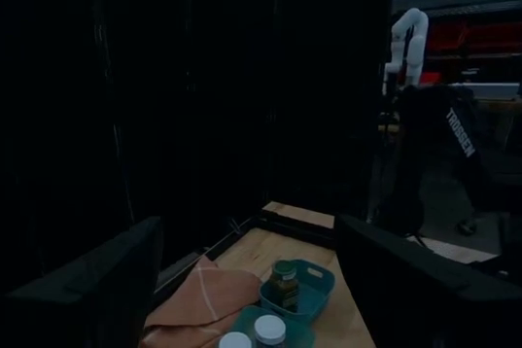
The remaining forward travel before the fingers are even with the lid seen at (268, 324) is 26 cm.
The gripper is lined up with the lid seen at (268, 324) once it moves 5 cm right and 31 cm down.
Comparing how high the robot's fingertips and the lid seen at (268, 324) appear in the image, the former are higher.
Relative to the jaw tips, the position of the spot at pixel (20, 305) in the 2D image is lower.
